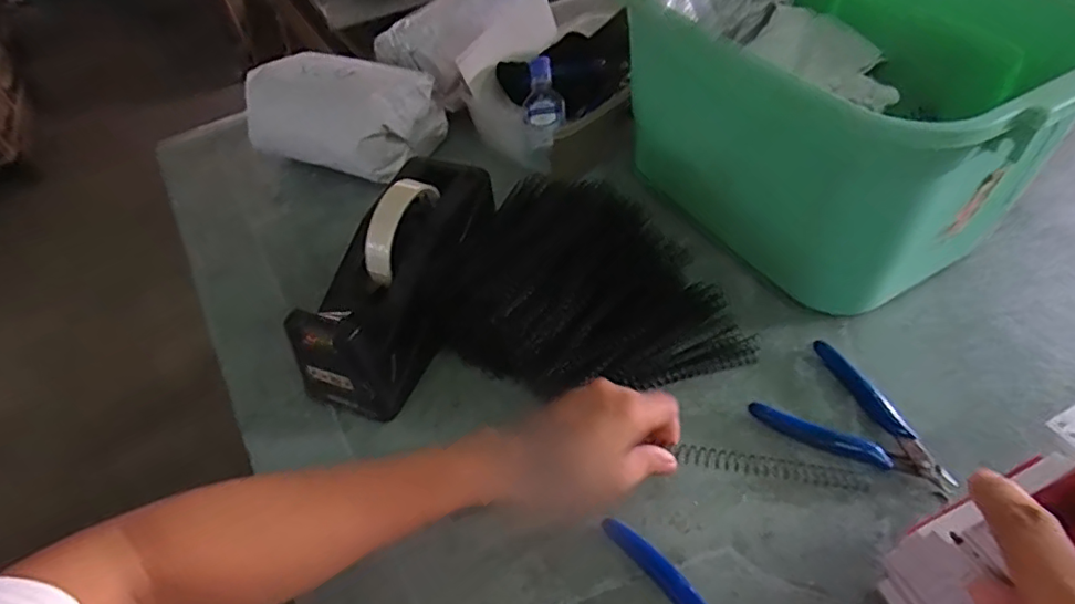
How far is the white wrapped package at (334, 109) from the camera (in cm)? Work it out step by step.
Endpoints: (245, 92), (447, 135)
Actual size ≈ 22.1 cm
Apparent size = √((447 - 245)² + (135 - 92)²) = 207 px
Focal length ≈ 620 px
Distance = focal length × actual size / apparent size = 620 × 22.1 / 207 = 66.2 cm
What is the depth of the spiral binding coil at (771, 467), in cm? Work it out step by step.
Endpoints: (672, 452), (871, 483)
Actual size ≈ 13.1 cm
Apparent size = √((871 - 672)² + (483 - 452)²) = 201 px
Distance = focal length × actual size / apparent size = 620 × 13.1 / 201 = 40.4 cm
